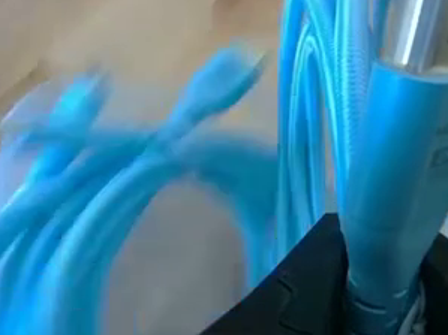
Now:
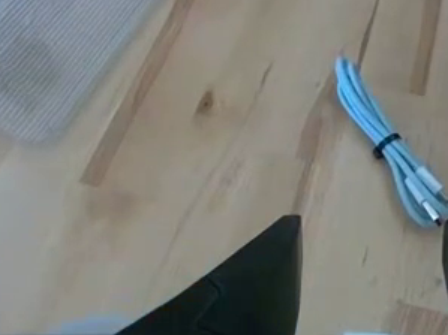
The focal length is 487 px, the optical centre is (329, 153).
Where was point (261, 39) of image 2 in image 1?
out of view
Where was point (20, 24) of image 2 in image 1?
out of view
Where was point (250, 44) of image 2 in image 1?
out of view
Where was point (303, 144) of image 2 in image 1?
hidden
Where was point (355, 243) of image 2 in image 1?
hidden
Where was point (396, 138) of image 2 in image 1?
out of view
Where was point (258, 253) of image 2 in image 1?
on the gripper
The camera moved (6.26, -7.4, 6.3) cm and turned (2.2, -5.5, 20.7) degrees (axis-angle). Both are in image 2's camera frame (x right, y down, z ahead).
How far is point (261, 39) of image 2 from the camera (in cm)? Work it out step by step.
Match in image 1: out of view, so can't triangulate
Depth ≈ 31.6 cm
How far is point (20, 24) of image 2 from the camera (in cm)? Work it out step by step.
Match in image 1: out of view, so can't triangulate
Depth ≈ 30.7 cm
